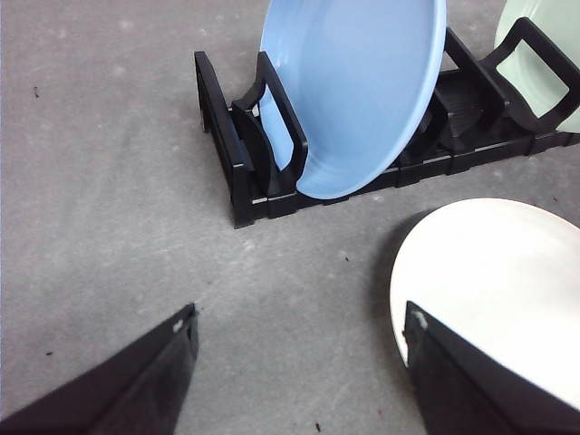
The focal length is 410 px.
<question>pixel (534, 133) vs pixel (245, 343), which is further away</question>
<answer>pixel (534, 133)</answer>
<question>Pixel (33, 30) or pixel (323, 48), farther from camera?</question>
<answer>pixel (33, 30)</answer>
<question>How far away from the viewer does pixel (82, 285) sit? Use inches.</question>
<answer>11.7 in</answer>
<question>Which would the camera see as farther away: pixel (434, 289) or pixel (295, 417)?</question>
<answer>pixel (434, 289)</answer>
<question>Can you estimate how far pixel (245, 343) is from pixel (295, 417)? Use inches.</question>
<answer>2.3 in</answer>
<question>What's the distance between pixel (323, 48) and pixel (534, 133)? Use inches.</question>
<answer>8.8 in</answer>
